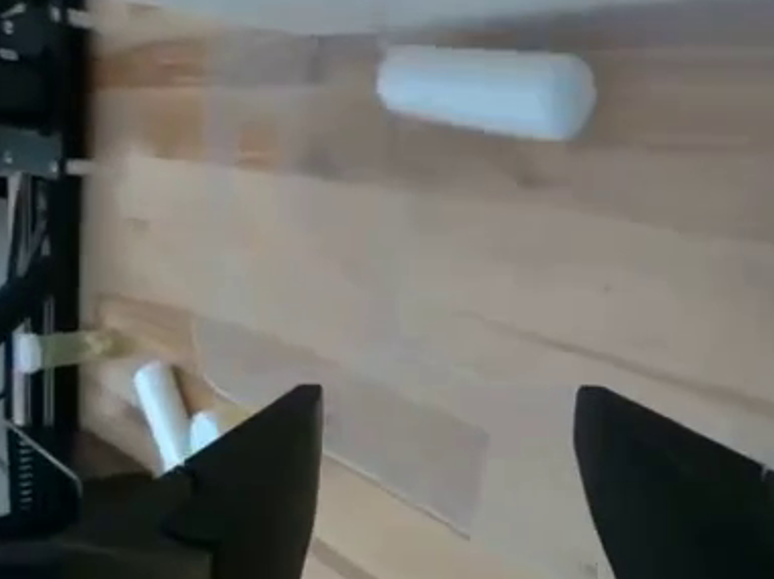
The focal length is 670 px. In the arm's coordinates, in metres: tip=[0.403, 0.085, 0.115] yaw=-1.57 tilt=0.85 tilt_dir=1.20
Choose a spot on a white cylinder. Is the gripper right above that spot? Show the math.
White cylinder: pixel (497, 92)
Where the gripper would land: (728, 339)
Offset right in the picture ≈ -0.059 m
Offset up in the picture ≈ 0.075 m
Picture right, in the arm's axes = (cos(yaw), sin(yaw)) = (cos(-1.57), sin(-1.57)) = (0.001, -1.000)
Picture up, in the arm's axes = (-sin(yaw), cos(yaw)) = (1.000, 0.001)
Move = offset right · picture right + offset up · picture up = -0.059 · (0.001, -1.000) + 0.075 · (1.000, 0.001) = (0.075, 0.059) m
Target = tip + move = (0.403, 0.085) + (0.075, 0.059) = (0.478, 0.144) m
Distance to move = √(0.075² + 0.059²) = 0.095 m
Lined up (within 0.02 m)? 0.095 ≥ 0.02, so no
